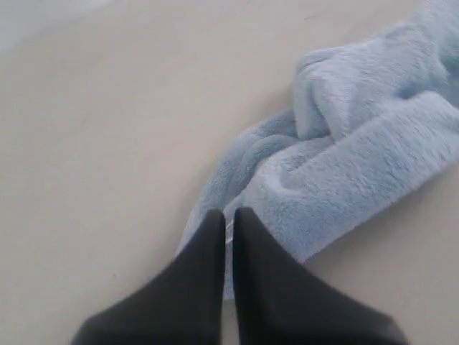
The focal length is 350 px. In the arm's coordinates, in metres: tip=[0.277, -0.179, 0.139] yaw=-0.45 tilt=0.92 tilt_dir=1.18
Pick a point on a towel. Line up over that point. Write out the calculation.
Towel: at (344, 151)
Where the gripper would land: (245, 316)
Offset right in the picture ≈ 0.073 m
Offset up in the picture ≈ 0.099 m
Picture right, in the arm's axes = (cos(yaw), sin(yaw)) = (cos(-0.45), sin(-0.45)) = (0.900, -0.435)
Picture up, in the arm's axes = (-sin(yaw), cos(yaw)) = (0.435, 0.900)
Move = offset right × picture right + offset up × picture up = 0.073 × (0.900, -0.435) + 0.099 × (0.435, 0.900) = (0.109, 0.057) m
Target = tip + move = (0.277, -0.179) + (0.109, 0.057) = (0.386, -0.122) m
Length of the move = √(0.109² + 0.057²) = 0.123 m
Lined up to begin with (within 0.02 m)? 0.123 ≥ 0.02, so no
